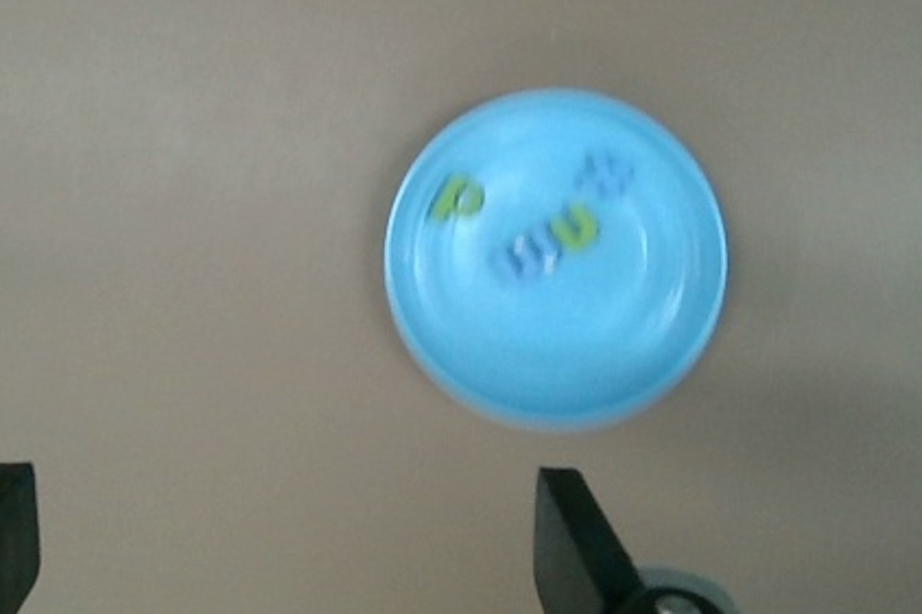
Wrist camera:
### Would the hand remain short of the blue plate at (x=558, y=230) following a 5.8 in forward move along its axis? True or false?
true

### Test item: indicate whether the blue plate is located left or right of the gripper.
right

